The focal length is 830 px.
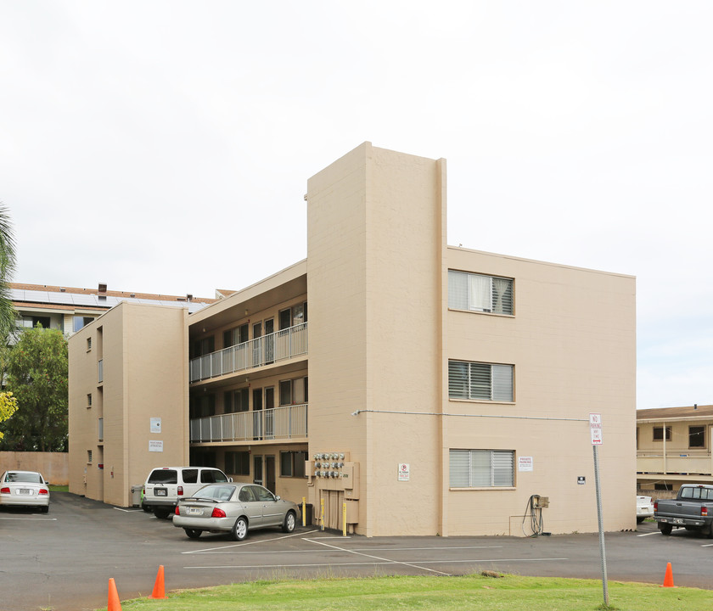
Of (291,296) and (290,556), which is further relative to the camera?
(291,296)

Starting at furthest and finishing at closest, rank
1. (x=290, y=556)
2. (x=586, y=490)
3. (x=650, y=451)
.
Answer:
(x=650, y=451), (x=586, y=490), (x=290, y=556)

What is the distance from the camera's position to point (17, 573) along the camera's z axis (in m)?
14.8

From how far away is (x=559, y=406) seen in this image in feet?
91.7

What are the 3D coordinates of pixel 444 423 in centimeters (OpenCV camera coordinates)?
(262, 351, 2488)

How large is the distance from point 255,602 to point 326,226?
52.4 ft

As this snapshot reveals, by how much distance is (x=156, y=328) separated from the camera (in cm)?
3716

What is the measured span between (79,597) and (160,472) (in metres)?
17.1

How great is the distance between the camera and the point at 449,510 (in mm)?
24516

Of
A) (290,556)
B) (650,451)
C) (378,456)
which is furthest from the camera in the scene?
(650,451)

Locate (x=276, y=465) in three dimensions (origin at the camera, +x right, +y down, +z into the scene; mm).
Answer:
(-3166, 6315, 32906)

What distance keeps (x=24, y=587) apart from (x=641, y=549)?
639 inches

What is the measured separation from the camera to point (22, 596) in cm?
1246

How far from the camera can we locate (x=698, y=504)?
27344 millimetres

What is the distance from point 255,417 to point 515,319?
447 inches

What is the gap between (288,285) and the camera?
2978 cm

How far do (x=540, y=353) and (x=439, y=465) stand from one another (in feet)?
18.8

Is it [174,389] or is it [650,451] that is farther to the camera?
[650,451]

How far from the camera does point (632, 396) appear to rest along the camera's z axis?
29812 millimetres

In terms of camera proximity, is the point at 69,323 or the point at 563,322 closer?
the point at 563,322

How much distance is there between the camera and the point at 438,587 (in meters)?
13.5

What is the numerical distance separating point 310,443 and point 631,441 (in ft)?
38.0

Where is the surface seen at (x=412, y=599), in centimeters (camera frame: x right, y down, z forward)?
(80, 424, 1202)
